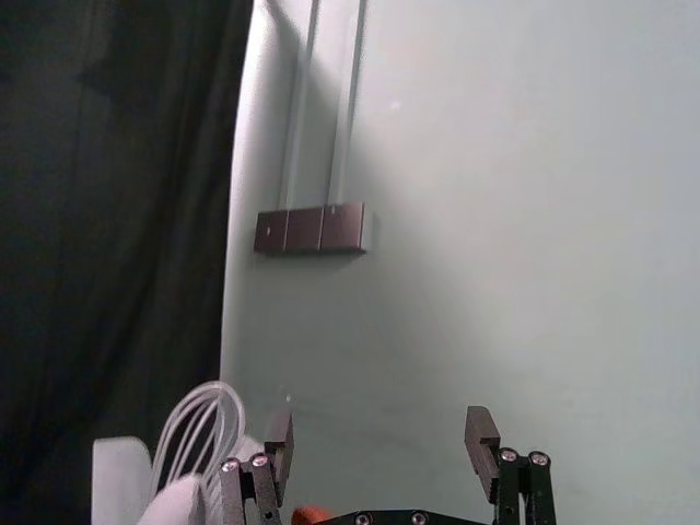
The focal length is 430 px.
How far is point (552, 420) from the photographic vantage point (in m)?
0.606

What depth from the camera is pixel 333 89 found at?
3.058ft

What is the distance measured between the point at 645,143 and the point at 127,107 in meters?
0.893

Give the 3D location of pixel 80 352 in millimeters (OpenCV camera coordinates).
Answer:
(-480, 159, 763)

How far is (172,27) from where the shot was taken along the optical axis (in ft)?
3.004

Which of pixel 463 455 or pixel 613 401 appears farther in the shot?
pixel 463 455

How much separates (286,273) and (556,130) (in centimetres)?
56.2

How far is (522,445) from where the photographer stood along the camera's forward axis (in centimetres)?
62.0

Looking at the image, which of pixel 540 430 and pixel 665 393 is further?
pixel 540 430

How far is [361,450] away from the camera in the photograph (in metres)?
0.747

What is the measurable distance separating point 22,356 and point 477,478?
74.8cm

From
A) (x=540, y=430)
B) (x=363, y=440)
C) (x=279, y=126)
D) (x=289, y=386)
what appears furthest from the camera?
(x=279, y=126)

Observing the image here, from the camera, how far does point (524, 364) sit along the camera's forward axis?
2.094 ft

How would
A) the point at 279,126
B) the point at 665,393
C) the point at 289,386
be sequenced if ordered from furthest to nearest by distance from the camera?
1. the point at 279,126
2. the point at 289,386
3. the point at 665,393

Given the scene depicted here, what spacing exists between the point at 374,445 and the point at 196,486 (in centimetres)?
57.4

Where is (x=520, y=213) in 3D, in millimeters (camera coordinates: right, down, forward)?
(270, -79, 679)

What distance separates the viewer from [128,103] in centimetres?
83.4

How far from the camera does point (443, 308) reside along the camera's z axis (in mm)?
716

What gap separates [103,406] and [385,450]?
52.7cm

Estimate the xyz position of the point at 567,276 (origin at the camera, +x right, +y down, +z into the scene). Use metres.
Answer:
(0.320, 0.018, 0.629)

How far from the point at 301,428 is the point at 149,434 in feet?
0.970

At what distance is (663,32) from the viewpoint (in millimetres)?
625
